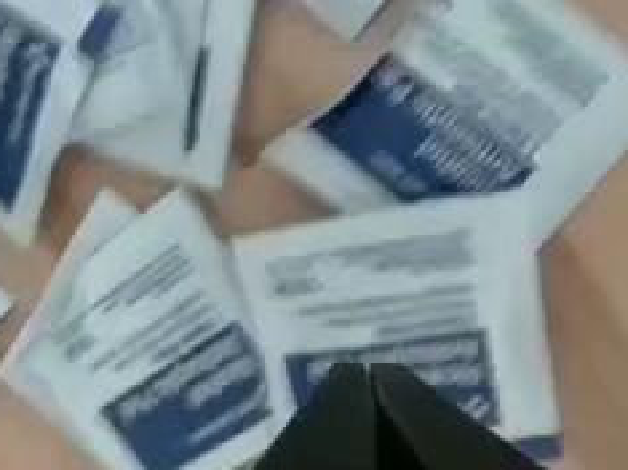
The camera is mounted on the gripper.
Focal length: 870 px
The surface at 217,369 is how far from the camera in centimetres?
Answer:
About 16.7 cm.
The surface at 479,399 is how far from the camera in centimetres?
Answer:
About 15.6 cm.
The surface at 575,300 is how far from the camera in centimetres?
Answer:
About 15.0 cm.
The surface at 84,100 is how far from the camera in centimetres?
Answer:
About 15.8 cm.
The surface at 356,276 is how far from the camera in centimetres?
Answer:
About 15.7 cm.
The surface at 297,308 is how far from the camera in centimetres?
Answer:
About 16.1 cm.
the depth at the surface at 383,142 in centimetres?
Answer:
About 15.1 cm.
